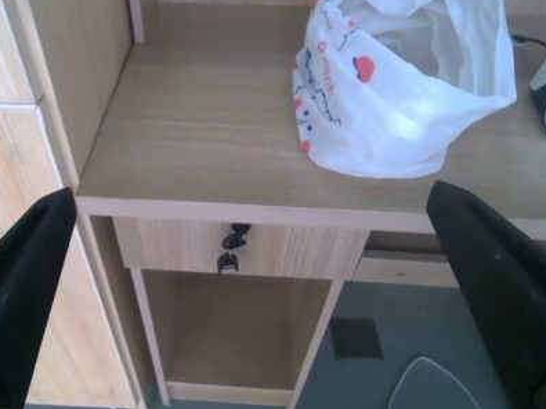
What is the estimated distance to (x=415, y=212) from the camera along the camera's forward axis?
0.479 meters

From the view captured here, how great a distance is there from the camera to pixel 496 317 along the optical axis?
0.343 ft

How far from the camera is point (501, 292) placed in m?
0.103

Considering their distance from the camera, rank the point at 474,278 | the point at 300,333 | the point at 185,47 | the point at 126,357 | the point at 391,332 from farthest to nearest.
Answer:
the point at 391,332
the point at 300,333
the point at 126,357
the point at 185,47
the point at 474,278

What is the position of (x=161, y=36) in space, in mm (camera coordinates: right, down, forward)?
(-166, -248, 665)

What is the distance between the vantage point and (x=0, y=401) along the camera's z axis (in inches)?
3.10

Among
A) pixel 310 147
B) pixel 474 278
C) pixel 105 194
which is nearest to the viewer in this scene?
pixel 474 278

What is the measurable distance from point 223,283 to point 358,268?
51.8cm

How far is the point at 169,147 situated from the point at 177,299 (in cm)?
55.5

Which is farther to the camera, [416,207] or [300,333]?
[300,333]

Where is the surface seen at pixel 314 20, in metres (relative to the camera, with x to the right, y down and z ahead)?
(0.044, -0.204, 0.522)

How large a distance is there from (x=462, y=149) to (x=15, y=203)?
1.639 feet

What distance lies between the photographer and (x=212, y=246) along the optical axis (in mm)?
519

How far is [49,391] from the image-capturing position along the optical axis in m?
0.798

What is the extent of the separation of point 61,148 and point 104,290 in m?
0.241

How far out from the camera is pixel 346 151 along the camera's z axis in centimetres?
48.2

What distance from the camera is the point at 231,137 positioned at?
529 millimetres

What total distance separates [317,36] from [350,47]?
2.32 inches

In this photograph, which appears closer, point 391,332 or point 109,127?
point 109,127

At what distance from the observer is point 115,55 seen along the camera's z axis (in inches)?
22.45

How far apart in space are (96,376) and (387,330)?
699mm

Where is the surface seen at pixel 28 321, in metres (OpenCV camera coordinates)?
(-0.053, 0.026, 0.092)

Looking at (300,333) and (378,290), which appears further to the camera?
(378,290)
